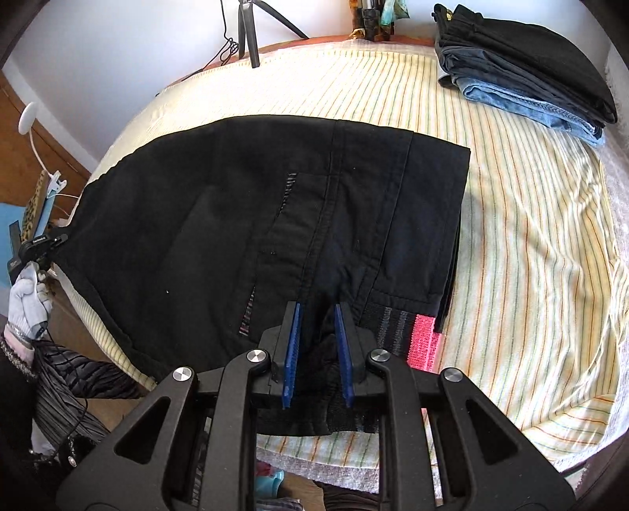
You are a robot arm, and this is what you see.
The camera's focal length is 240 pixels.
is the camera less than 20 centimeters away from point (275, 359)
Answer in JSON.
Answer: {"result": true}
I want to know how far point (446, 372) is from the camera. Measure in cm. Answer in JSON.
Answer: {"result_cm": 6.4}
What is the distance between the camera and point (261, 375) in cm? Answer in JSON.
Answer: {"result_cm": 7.0}
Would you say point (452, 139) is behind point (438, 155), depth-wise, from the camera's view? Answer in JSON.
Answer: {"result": true}
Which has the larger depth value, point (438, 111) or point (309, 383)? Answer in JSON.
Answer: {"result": "point (438, 111)"}
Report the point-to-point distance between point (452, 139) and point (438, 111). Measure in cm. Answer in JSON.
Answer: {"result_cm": 4.3}
